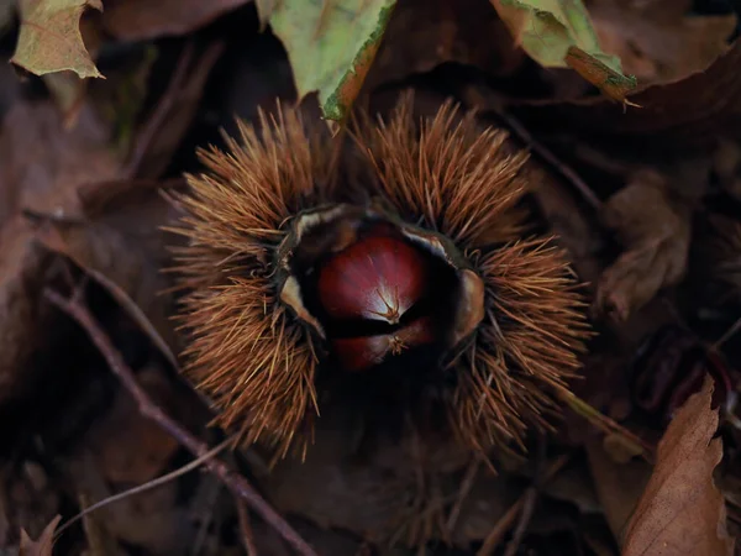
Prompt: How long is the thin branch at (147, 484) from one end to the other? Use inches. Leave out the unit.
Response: 1.8

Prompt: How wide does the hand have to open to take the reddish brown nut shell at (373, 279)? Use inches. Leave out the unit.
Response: 1.0

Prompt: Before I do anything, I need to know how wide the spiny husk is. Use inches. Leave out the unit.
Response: 3.6

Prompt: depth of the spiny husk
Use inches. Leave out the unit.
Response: 10.6

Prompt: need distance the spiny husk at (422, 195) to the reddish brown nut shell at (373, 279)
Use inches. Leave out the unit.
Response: 1.0

